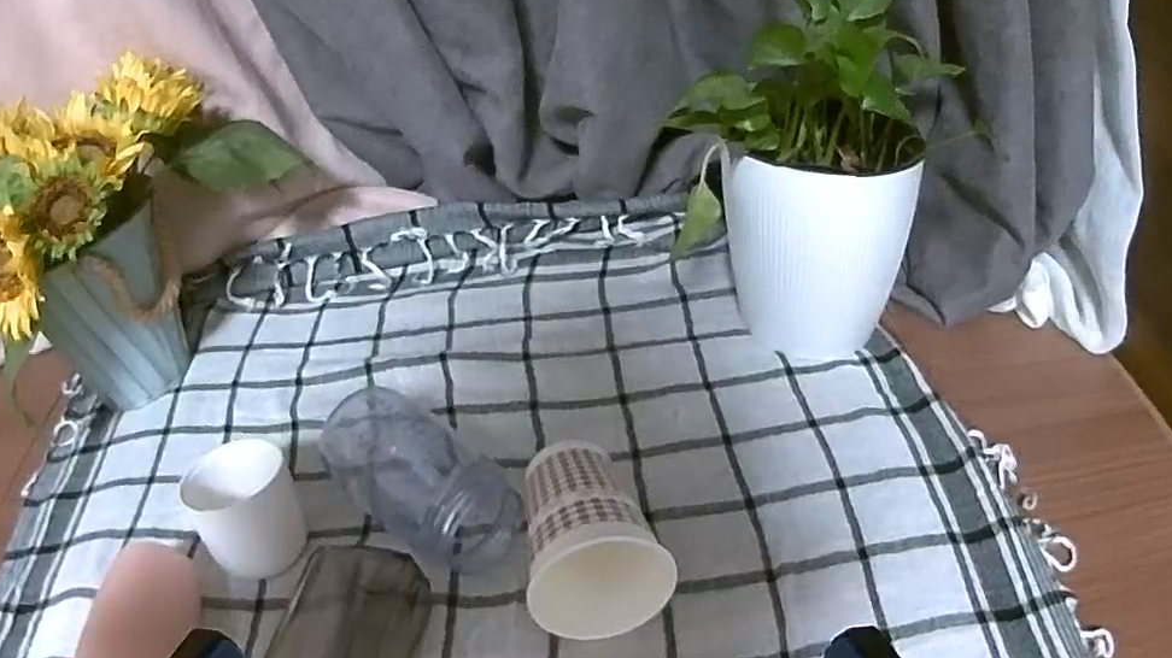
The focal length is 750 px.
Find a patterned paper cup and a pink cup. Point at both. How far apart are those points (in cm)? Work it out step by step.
Patterned paper cup: pixel (604, 575), depth ~ 35.6 cm
Pink cup: pixel (142, 618), depth ~ 34.6 cm
Difference in the image plane ~ 24.3 cm
Depth difference = 35.6 - 34.6 = 1.0 cm
Distance = sqrt(difference in the image plane**2 + depth difference**2) = sqrt(24.3**2 + 1.0**2) = 24.3 cm
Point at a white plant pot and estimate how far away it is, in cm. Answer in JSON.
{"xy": [819, 242], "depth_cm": 43.6}
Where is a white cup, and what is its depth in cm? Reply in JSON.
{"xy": [242, 499], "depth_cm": 38.5}
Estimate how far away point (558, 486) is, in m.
0.38
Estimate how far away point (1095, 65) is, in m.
0.37
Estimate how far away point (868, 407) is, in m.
0.47
